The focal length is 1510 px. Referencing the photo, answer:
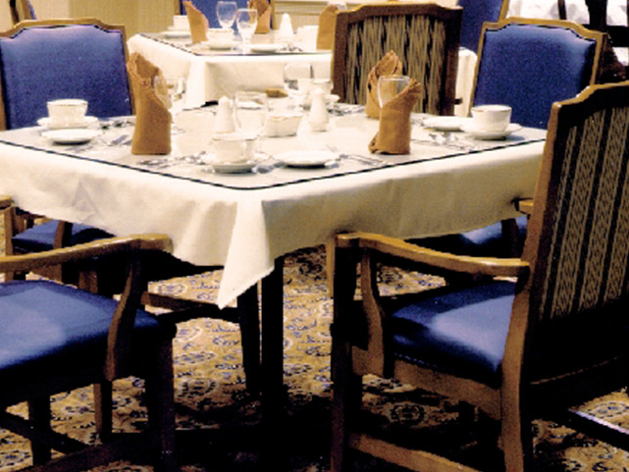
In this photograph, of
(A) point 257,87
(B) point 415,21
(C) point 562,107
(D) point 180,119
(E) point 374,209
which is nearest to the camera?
(C) point 562,107

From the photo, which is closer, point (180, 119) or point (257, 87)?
point (180, 119)

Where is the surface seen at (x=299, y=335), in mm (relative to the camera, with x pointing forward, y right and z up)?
(4576, -44, -298)

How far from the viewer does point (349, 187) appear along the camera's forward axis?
3.07 meters

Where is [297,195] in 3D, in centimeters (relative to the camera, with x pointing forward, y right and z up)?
(297, -3, 8)

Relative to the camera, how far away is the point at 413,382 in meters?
2.92

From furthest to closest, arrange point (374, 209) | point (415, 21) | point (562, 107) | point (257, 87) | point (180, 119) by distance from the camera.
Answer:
point (257, 87) → point (415, 21) → point (180, 119) → point (374, 209) → point (562, 107)

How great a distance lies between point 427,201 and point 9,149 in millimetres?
965

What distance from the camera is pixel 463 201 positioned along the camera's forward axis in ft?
10.9

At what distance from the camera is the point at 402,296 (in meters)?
3.08

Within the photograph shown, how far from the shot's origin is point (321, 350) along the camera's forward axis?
14.4 ft

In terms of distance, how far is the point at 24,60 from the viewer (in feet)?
14.1

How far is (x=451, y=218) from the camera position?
3.32 m

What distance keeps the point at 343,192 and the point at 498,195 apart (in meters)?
0.50

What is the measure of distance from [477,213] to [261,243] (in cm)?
66

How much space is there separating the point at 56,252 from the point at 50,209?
0.53 meters

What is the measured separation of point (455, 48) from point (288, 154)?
1.72 m

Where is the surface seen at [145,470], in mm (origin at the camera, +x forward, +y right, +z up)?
(3471, -383, -531)

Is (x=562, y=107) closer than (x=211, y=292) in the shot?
Yes

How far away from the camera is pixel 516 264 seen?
2.68m

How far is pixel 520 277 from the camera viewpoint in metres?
2.70

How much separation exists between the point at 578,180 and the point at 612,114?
139mm

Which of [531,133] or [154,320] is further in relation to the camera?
[531,133]
